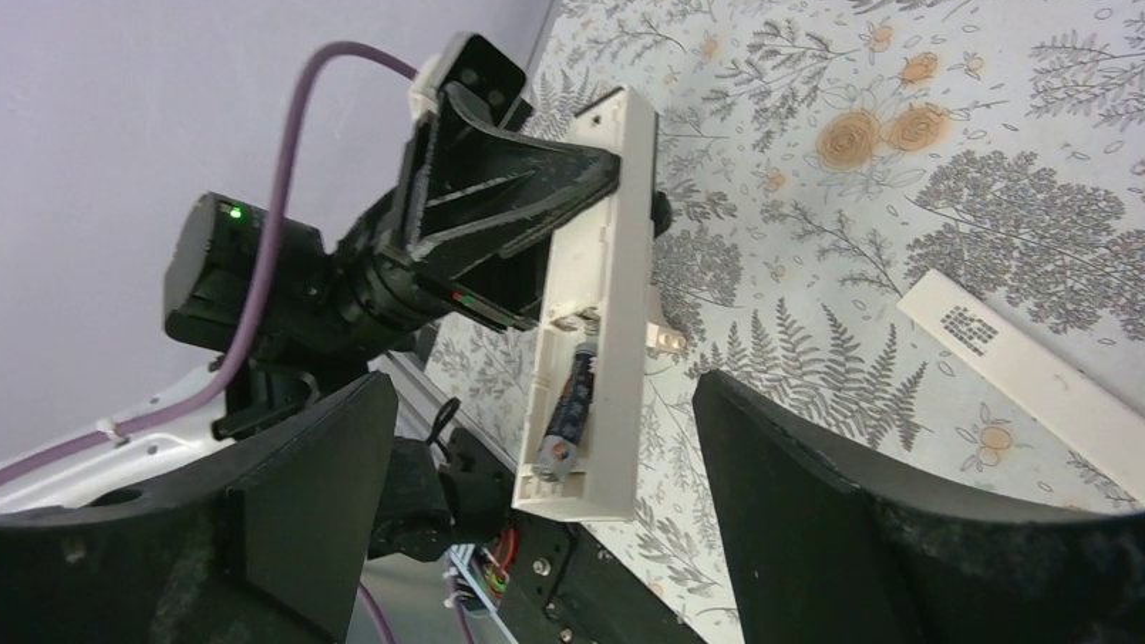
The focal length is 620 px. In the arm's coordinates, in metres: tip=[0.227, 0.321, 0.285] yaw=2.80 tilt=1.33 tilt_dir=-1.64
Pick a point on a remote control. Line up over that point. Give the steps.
Remote control: at (596, 282)
Where the gripper would land: (934, 457)
Error right in the picture ~ -0.011 m
Error up in the picture ~ 0.039 m
Picture right, in the arm's axes = (cos(yaw), sin(yaw)) = (cos(2.80), sin(2.80)) = (-0.942, 0.335)
Picture up, in the arm's axes = (-sin(yaw), cos(yaw)) = (-0.335, -0.942)
Move = error right * picture right + error up * picture up = -0.011 * (-0.942, 0.335) + 0.039 * (-0.335, -0.942) = (-0.003, -0.040) m
Target = tip + move = (0.227, 0.321) + (-0.003, -0.040) = (0.224, 0.281) m
Distance to move = sqrt((-0.003)**2 + (-0.040)**2) = 0.040 m
Lined up already (within 0.02 m)? 0.040 >= 0.02, so no
